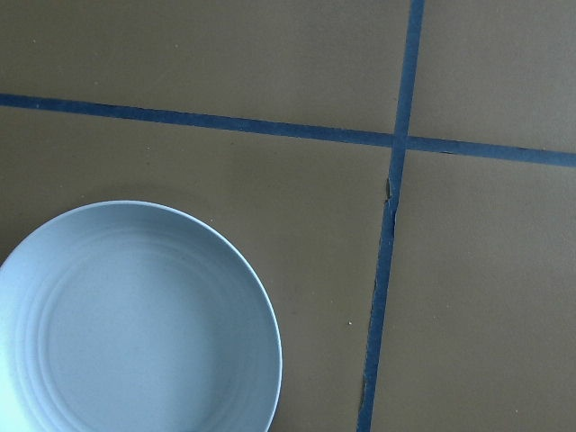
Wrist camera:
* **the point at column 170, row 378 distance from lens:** 31.7 cm
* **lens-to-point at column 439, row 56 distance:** 31.3 cm
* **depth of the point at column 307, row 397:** 31.9 cm
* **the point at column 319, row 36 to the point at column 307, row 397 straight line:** 27.7 cm
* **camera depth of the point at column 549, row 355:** 30.9 cm
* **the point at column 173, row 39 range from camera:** 32.5 cm
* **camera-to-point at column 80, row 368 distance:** 31.9 cm
